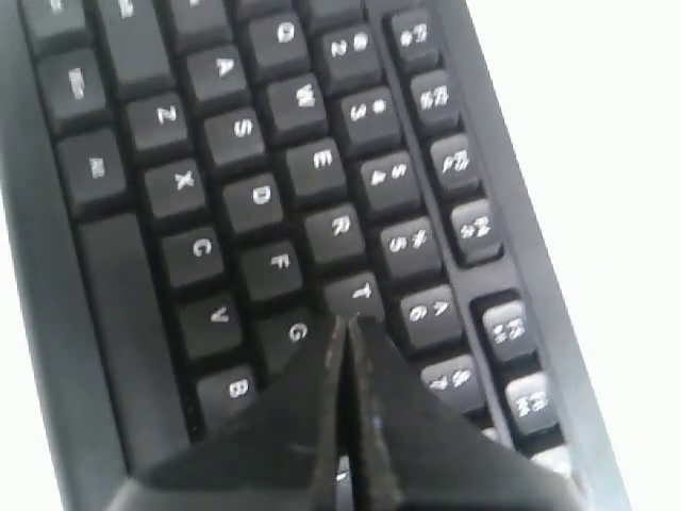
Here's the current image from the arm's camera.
d(the surface at x=662, y=336, the keyboard at pixel x=235, y=139)	0.141 m
closest between the surface at x=550, y=100 and the keyboard at pixel x=235, y=139	the keyboard at pixel x=235, y=139
lens-to-surface at x=163, y=455 distance	0.134 m
Euclidean the surface at x=337, y=267–the surface at x=598, y=444	0.083 m
the surface at x=583, y=353 camera distance	0.144 m
depth of the surface at x=337, y=267	0.142 m
depth of the surface at x=598, y=444	0.140 m
